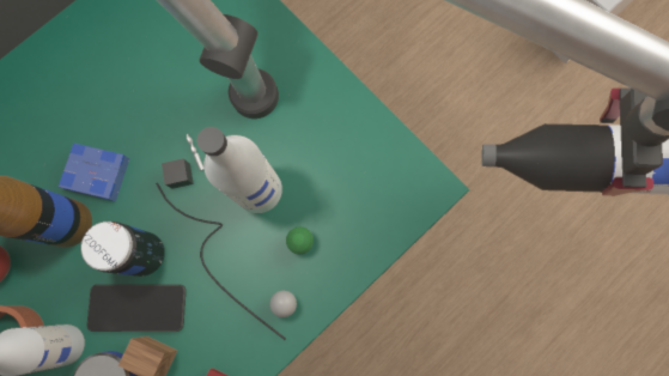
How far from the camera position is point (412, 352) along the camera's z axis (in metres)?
1.738

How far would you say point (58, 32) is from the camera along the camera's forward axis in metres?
1.031

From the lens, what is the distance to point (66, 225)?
2.913ft

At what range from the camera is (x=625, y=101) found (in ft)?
2.073

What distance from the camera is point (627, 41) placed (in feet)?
1.486

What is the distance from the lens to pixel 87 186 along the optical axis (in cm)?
94.7

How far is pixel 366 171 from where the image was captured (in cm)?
95.6

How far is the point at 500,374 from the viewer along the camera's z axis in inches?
67.42

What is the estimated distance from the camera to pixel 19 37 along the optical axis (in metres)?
1.018
